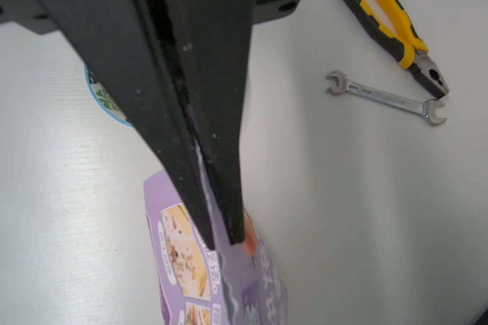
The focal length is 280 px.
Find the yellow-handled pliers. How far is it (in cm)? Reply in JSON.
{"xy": [404, 45], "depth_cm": 32.9}
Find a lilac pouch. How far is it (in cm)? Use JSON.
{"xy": [205, 281], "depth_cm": 12.2}
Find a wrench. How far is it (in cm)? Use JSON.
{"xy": [423, 109], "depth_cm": 33.4}
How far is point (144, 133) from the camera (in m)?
0.073
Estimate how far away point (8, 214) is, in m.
0.271
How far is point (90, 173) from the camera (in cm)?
28.5
